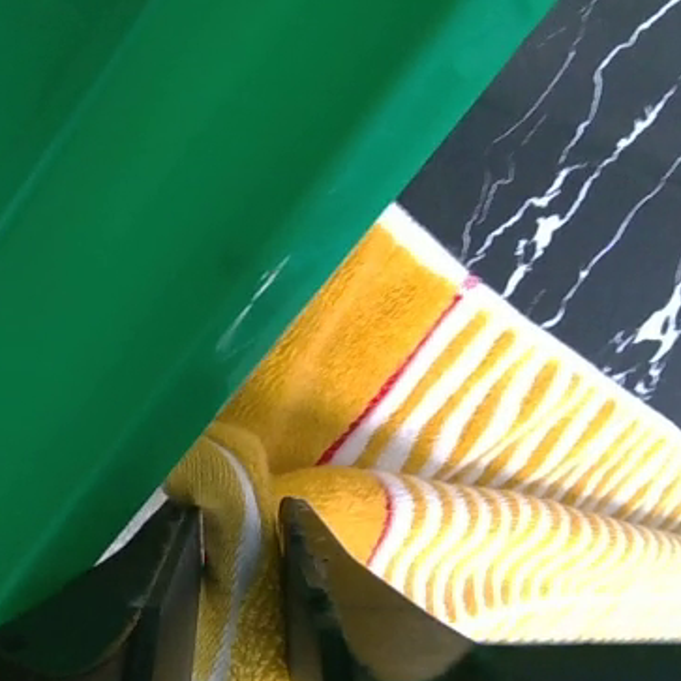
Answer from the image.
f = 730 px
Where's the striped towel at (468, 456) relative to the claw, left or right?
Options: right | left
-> right
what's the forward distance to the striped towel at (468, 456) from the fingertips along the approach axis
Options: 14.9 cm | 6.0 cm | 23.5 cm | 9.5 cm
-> 6.0 cm
